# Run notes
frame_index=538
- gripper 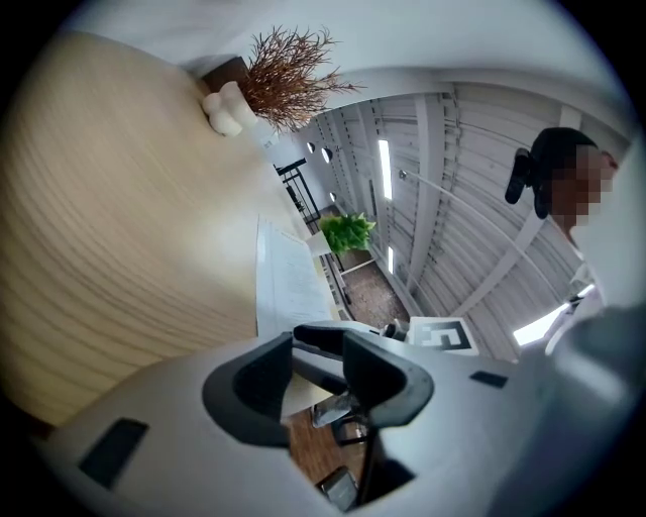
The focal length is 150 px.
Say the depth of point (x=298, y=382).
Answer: About 6.6 inches.
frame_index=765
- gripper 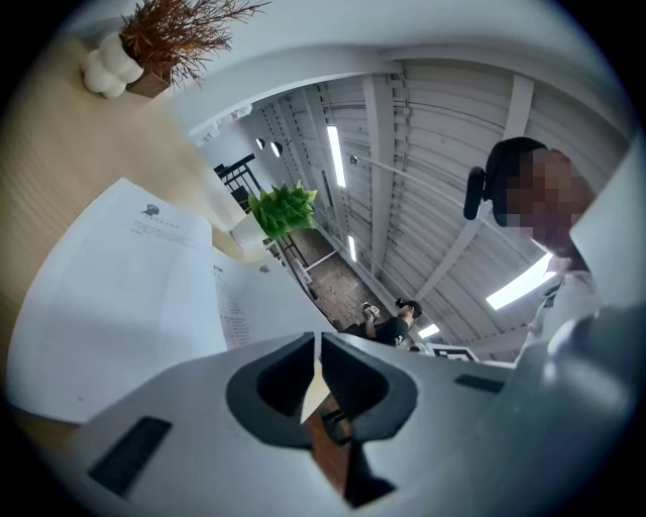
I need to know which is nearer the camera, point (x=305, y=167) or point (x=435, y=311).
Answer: Point (x=435, y=311) is in front.
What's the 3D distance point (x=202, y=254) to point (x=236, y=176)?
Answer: My estimate is 149.4 inches.
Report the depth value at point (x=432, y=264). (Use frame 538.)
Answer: Close to 126.1 inches.
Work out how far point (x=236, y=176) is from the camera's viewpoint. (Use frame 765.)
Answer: It's roughly 116.1 inches from the lens.
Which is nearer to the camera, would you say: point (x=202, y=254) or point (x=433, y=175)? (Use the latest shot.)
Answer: Point (x=202, y=254) sits closer.
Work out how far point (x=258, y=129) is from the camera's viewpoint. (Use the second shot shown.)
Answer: 153.7 inches or so.
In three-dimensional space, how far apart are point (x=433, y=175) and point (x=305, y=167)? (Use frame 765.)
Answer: Straight line: 153.2 inches.
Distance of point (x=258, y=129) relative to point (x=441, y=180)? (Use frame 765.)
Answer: It's about 211.4 inches.
